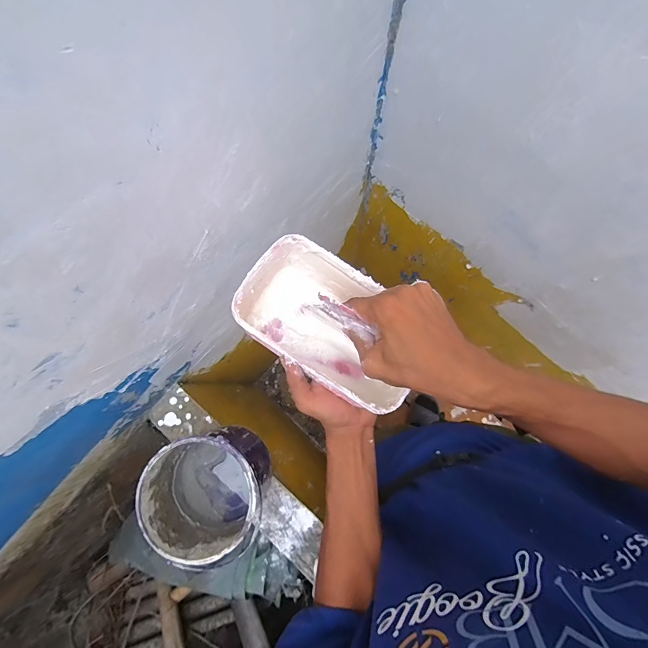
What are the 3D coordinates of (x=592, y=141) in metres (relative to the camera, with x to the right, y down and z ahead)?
(0.317, -0.215, 0.419)

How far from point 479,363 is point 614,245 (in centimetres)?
39.8

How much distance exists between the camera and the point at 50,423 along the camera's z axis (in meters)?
0.494

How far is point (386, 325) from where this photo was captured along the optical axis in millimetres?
276

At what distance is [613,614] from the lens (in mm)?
195

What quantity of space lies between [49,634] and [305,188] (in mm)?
1467

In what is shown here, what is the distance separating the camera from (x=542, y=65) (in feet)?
1.281

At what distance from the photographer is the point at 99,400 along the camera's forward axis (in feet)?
1.837

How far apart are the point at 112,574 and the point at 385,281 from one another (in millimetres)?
1417

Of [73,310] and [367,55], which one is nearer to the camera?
[73,310]

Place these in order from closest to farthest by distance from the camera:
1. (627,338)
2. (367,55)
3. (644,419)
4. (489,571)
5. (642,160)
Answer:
(489,571), (644,419), (642,160), (367,55), (627,338)

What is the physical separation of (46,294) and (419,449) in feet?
1.727

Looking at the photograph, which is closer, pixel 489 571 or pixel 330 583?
pixel 489 571

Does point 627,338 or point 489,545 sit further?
point 627,338

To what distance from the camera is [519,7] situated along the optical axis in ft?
1.202

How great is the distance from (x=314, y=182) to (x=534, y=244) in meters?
0.403

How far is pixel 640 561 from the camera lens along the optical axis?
22.3 centimetres

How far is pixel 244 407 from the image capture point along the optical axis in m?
1.066

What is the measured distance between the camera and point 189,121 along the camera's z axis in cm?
32.1

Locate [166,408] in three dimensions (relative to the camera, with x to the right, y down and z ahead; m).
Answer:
(-0.341, 0.183, 0.772)

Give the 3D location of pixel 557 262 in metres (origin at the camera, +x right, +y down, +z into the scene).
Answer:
(0.406, -0.107, 0.618)

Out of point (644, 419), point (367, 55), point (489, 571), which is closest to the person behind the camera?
point (489, 571)

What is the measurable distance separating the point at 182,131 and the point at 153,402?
0.593 metres
